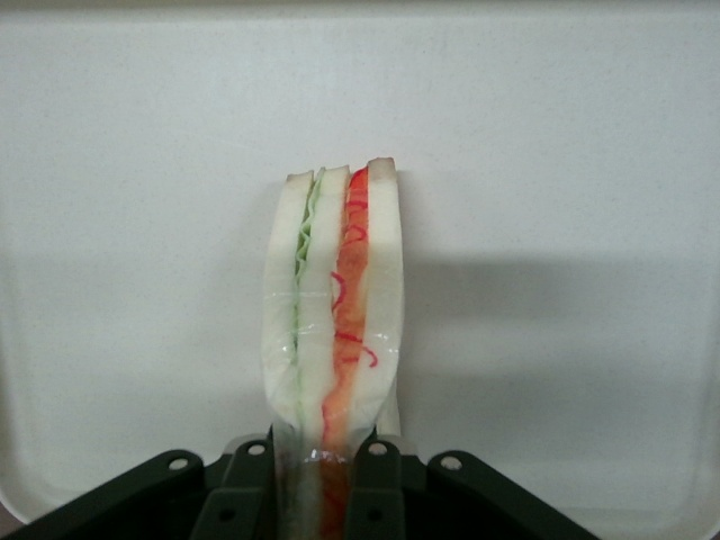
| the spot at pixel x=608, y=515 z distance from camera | 22.5 centimeters. |
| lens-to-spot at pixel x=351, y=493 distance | 9.3 centimeters. |
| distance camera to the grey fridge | No grey fridge visible. |
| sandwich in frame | Yes. |
